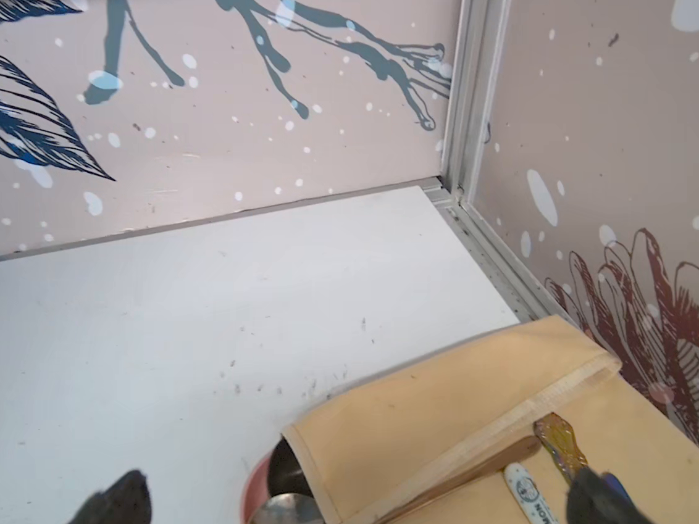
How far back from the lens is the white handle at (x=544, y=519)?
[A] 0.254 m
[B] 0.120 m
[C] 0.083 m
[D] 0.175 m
[A] 0.254 m
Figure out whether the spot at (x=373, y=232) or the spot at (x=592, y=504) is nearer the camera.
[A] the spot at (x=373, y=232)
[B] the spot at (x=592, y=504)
[B] the spot at (x=592, y=504)
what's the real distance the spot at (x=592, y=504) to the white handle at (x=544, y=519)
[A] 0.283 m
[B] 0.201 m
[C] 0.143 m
[B] 0.201 m
